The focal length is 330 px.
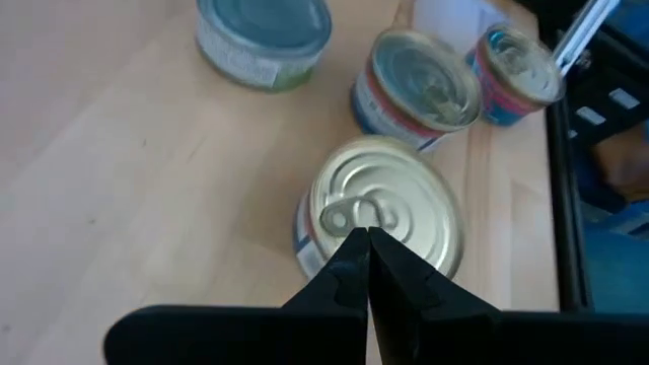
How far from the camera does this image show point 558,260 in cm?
25.5

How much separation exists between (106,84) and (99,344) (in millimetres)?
128

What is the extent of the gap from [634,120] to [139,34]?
2.113 feet

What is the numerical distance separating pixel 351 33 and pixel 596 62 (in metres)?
0.391

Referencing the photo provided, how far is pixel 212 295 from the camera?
0.150 m

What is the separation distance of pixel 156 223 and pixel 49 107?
7.7 centimetres

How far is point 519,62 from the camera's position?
272 millimetres

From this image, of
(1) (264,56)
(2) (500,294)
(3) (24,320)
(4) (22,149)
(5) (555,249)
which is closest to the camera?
(3) (24,320)

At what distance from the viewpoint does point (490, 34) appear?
0.275 metres

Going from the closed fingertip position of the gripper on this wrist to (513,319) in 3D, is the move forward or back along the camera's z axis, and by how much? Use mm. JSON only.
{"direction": "back", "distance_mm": 74}

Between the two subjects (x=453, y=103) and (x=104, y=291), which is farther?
(x=453, y=103)

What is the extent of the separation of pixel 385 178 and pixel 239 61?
10.7 cm

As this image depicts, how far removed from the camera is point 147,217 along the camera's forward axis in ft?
0.504

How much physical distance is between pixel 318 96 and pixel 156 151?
11.0 cm

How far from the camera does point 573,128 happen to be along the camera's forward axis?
0.525 metres

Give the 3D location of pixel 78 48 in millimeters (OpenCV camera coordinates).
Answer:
(-134, -74, 175)

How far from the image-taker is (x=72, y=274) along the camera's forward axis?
13.4 cm

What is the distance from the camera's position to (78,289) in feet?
0.435

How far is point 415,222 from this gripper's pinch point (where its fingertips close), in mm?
62

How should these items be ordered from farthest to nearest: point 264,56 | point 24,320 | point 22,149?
point 264,56 > point 22,149 > point 24,320

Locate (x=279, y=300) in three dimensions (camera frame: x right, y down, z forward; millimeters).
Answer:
(-24, 56, 161)

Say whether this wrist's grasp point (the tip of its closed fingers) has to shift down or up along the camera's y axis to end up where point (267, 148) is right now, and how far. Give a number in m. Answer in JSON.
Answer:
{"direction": "up", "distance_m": 0.041}

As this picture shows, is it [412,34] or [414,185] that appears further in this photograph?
[412,34]

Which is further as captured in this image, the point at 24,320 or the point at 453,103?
the point at 453,103

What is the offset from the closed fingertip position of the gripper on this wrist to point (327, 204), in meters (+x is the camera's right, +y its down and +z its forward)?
(-0.010, -0.011, 0.037)

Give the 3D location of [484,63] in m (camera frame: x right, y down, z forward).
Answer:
(0.127, -0.099, 0.264)

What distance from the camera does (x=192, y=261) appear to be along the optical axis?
153mm
